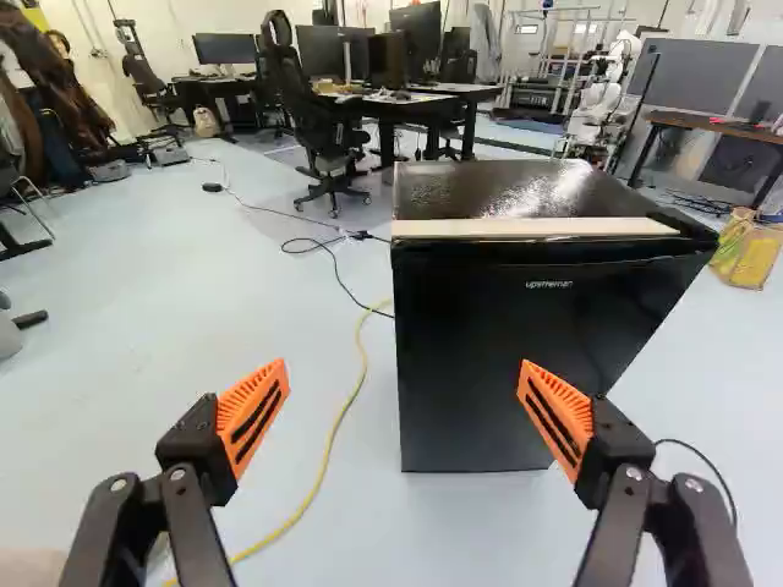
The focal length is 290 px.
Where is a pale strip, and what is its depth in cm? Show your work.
Location: (538, 228)
Edge pixels: (392, 229), (666, 226)
Span in the image = sqrt((666 - 392)^2 + (229 - 226)^2) = 274 px
Real span ≈ 41.6 cm
Depth = focal length * real span / span in the image = 290 * 41.6 / 274 = 44.0 cm
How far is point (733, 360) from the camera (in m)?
1.263
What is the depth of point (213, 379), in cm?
116.9
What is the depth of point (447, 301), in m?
0.458
